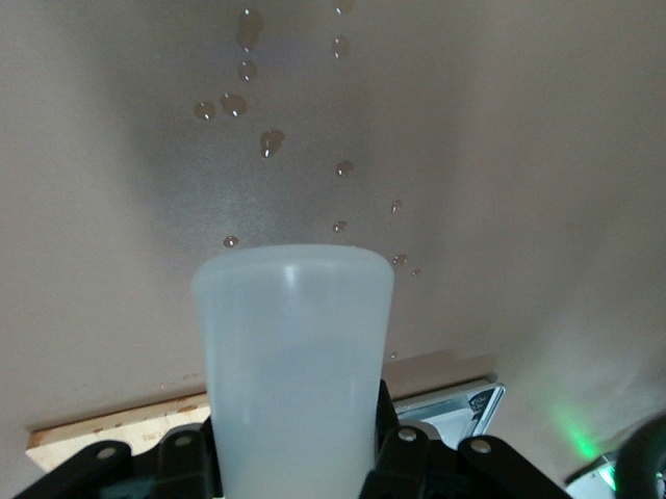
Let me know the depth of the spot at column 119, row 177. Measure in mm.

225 millimetres.

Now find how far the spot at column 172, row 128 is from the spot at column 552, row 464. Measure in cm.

98.5 centimetres.

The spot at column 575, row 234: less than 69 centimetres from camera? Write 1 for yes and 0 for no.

1

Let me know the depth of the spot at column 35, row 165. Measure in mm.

209 millimetres.

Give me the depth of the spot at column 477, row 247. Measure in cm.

34.4 centimetres.

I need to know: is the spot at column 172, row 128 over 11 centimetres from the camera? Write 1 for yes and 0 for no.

1

